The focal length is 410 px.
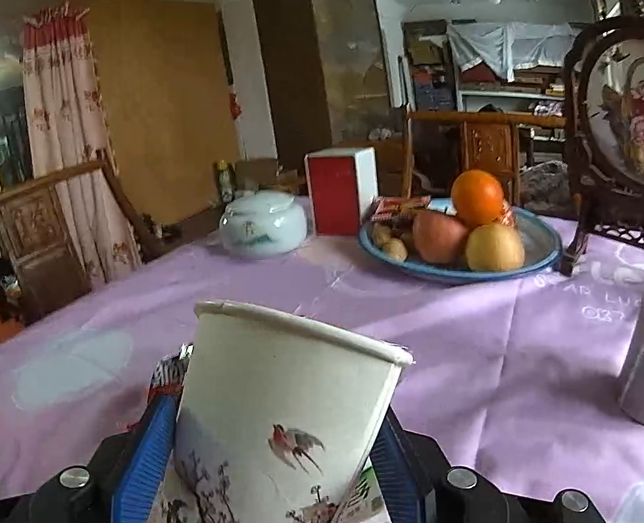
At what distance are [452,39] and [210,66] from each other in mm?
3453

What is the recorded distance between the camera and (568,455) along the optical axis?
22.1 centimetres

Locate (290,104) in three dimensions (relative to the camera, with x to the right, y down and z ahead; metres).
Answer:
(-0.179, -1.006, 2.448)

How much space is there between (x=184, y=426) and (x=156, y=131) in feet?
7.57

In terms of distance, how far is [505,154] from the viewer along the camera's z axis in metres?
1.11

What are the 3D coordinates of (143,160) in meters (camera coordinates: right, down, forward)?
(-0.958, -0.573, 2.015)

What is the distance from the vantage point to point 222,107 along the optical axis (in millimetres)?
2520

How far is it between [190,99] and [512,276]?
7.602ft

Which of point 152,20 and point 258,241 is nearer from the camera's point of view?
point 258,241

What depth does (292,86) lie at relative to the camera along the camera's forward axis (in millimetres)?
2389

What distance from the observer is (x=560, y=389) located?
283 millimetres

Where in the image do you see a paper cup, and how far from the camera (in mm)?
(276, 441), 89 mm

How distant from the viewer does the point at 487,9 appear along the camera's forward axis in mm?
3946

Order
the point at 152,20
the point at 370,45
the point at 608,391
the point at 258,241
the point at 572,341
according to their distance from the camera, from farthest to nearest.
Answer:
the point at 370,45, the point at 152,20, the point at 258,241, the point at 572,341, the point at 608,391

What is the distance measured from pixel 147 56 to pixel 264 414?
2403 millimetres

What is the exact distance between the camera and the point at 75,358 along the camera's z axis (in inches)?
15.16

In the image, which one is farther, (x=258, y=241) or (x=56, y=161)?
(x=56, y=161)

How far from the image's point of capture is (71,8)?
56.41 inches
